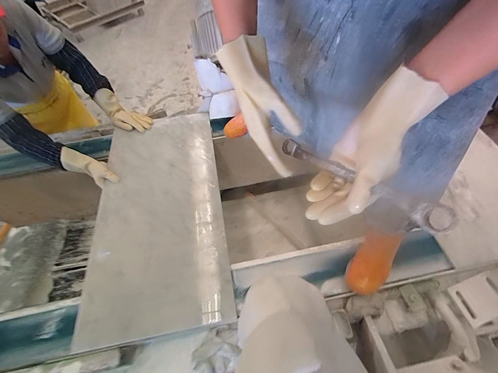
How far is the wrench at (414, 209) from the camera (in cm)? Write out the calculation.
Opposite edges: (282, 150), (455, 225)
Actual size parallel to the image plane ≈ 24.7 cm
Size in pixels = sqrt((455 - 282)^2 + (225 - 150)^2) = 189 px
Focal length ≈ 240 px
Distance = focal length * actual size / size in pixels = 240 * 24.7 / 189 = 31.4 cm
